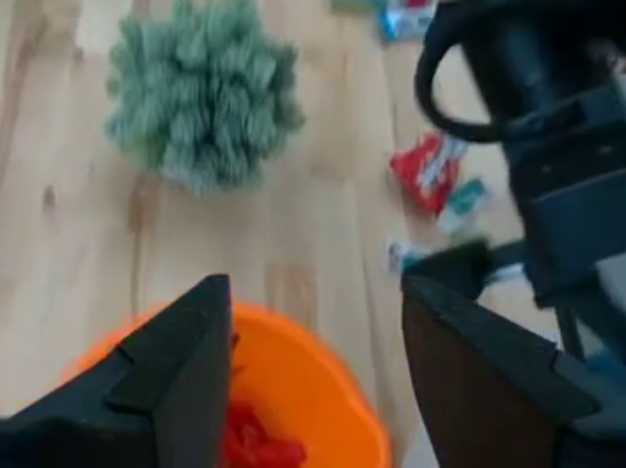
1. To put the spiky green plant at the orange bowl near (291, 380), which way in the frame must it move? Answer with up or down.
down
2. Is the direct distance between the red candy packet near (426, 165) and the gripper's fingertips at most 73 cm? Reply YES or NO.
YES
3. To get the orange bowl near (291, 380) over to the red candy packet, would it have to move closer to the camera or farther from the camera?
farther
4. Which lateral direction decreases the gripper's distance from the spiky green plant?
left
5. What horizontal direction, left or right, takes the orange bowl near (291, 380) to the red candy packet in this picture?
right
